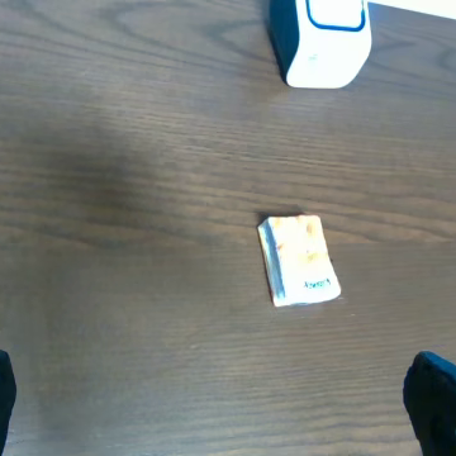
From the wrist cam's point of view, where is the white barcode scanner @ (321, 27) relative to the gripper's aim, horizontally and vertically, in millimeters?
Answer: right: 110 millimeters, then up: 73 millimeters
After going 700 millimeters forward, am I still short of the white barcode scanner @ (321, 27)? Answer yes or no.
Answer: no
